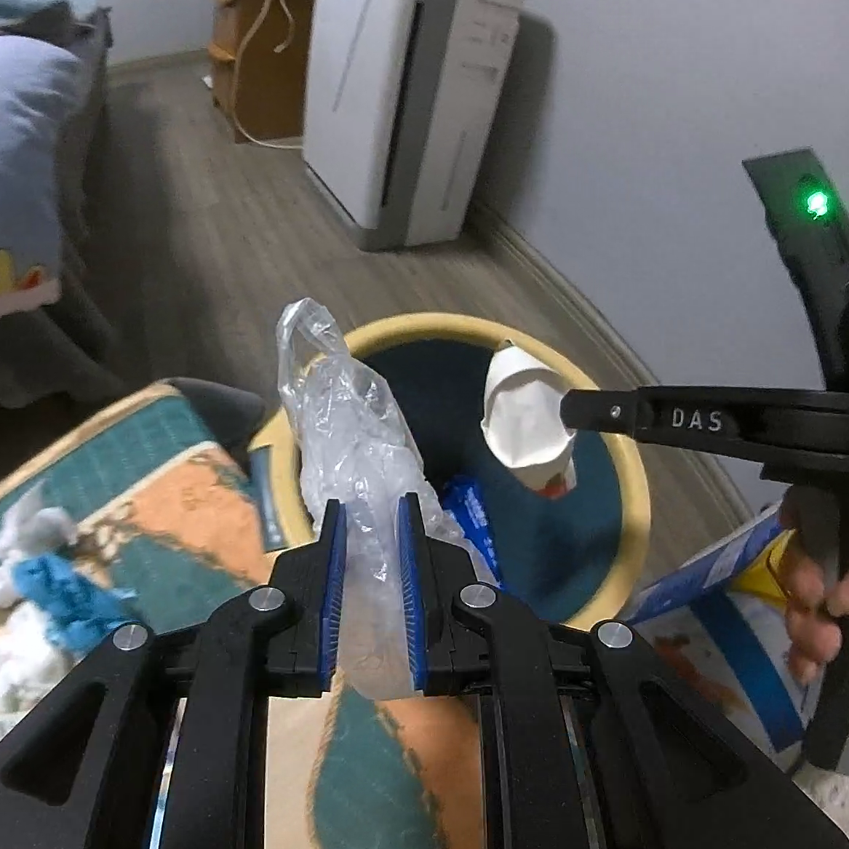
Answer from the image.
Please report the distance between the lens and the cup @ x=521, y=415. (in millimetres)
201 mm
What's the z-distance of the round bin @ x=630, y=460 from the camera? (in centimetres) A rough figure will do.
29 cm
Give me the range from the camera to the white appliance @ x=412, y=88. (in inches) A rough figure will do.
23 in
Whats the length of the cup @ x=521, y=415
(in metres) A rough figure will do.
0.07 m
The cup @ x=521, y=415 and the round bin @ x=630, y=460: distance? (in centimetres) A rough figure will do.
15 cm
